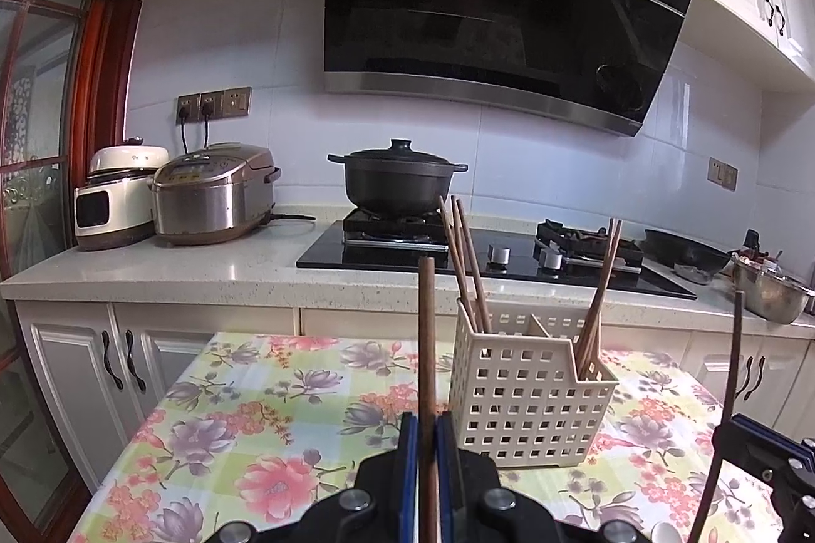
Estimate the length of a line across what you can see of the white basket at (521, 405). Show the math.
True size ≈ 15.9 cm
Edges: (527, 466), (539, 306)
Apparent size = √((539 - 527)² + (466 - 306)²) = 160 px
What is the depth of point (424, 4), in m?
0.664
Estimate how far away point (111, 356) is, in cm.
57.1
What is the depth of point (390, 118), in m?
0.970
